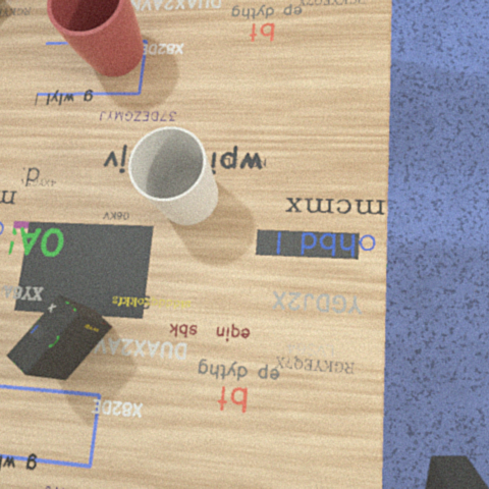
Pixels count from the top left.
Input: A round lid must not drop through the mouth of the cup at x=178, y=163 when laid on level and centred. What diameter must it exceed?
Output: 53 millimeters.
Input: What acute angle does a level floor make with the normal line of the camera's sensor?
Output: 73°.
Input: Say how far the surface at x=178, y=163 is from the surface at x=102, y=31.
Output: 115 millimeters.
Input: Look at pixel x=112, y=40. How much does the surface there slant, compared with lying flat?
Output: 87°.
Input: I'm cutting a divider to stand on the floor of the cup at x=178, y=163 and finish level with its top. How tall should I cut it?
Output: 67 millimeters.
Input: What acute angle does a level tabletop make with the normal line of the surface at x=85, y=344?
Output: 0°.
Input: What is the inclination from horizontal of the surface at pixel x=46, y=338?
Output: 1°.
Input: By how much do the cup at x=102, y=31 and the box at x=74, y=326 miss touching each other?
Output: 198 millimeters.
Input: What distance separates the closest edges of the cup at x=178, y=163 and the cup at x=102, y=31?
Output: 95 millimeters.
